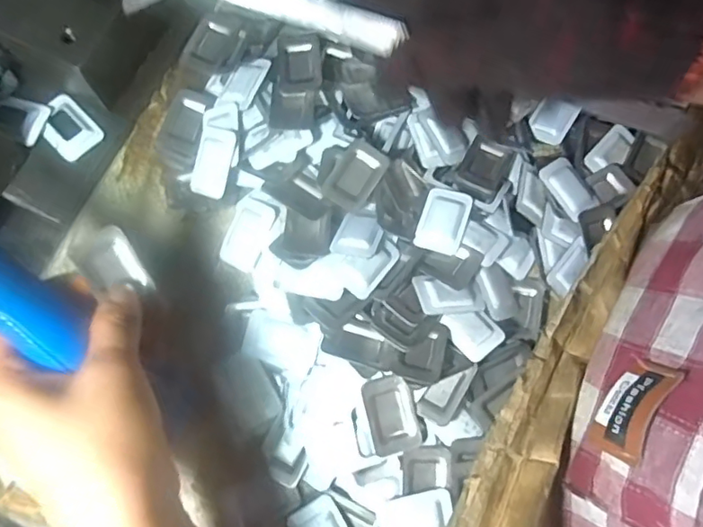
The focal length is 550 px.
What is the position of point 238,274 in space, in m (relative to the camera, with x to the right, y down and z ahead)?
(-0.066, 0.007, 0.324)

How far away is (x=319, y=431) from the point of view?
29.4 cm

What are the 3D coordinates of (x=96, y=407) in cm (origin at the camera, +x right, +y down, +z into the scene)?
(-9.7, 5.5, 21.0)

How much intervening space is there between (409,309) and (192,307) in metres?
0.128

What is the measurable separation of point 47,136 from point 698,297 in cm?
34.7

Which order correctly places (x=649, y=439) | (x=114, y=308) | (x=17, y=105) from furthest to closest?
(x=17, y=105)
(x=114, y=308)
(x=649, y=439)

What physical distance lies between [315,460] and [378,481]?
1.40 inches

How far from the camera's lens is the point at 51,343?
0.771 feet

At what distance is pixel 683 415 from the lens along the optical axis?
21.2 cm

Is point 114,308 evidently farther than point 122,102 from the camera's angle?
No

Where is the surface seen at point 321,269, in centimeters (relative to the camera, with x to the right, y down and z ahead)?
(-1.6, 0.3, 30.2)

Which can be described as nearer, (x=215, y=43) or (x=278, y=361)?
(x=278, y=361)

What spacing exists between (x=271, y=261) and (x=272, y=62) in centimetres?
12.8

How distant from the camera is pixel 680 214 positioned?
0.940ft

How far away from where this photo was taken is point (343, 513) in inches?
11.36

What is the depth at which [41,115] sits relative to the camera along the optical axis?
1.048 feet

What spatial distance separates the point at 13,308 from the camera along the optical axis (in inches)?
9.05

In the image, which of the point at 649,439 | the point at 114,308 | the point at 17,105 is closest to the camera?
the point at 649,439

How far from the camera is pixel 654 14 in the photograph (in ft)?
0.766

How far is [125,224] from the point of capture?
32.5 centimetres

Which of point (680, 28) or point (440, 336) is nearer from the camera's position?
point (680, 28)

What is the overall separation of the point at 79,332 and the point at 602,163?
314mm

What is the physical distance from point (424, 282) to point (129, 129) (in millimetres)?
200
